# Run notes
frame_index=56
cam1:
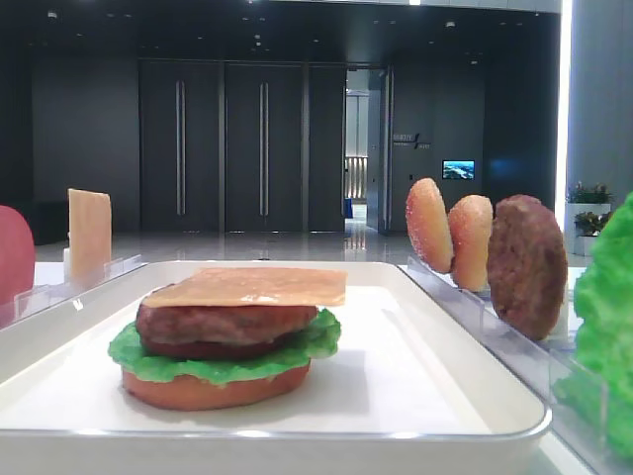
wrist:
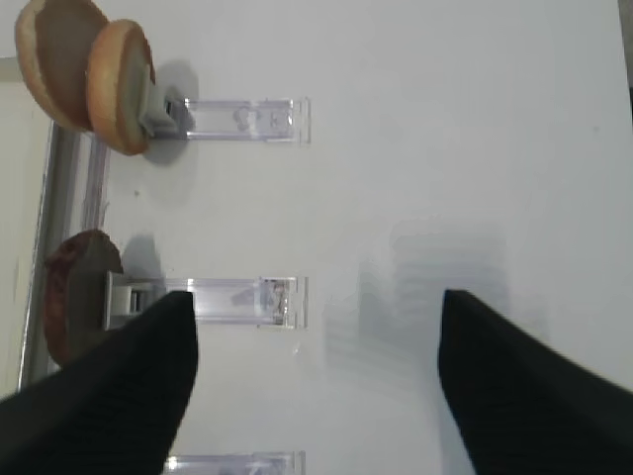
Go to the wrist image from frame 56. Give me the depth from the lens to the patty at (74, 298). 29.3 cm
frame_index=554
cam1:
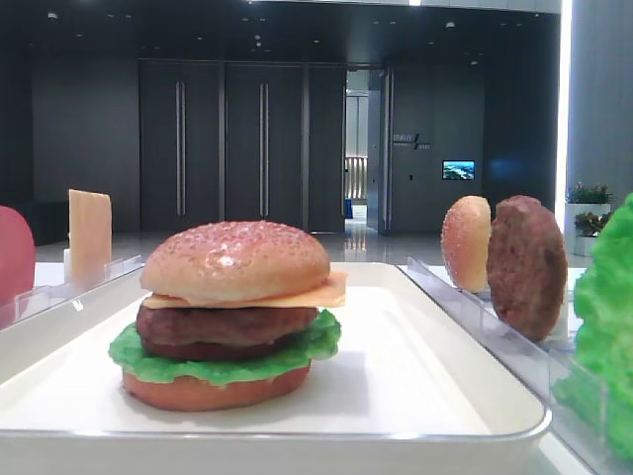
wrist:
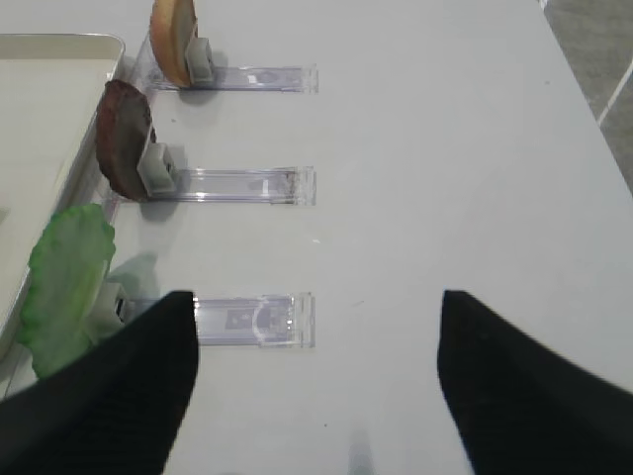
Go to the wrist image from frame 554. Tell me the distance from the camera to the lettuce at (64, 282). 27.3 cm
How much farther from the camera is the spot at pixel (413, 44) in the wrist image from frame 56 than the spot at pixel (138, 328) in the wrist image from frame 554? 31.9 cm
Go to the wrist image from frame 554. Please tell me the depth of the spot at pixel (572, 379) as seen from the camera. 7.8 cm
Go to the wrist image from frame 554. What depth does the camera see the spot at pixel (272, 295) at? 35.6 cm
